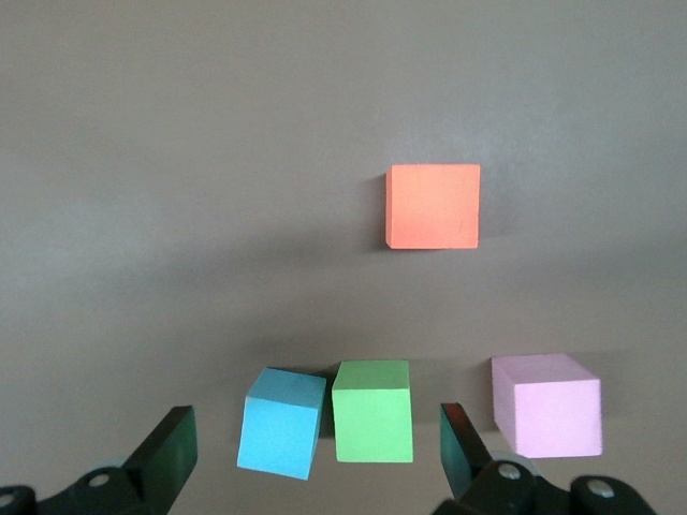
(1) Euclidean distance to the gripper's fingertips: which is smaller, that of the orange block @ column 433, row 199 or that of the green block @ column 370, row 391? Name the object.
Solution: The green block.
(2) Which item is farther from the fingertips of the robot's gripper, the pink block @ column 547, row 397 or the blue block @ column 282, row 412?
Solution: The pink block.
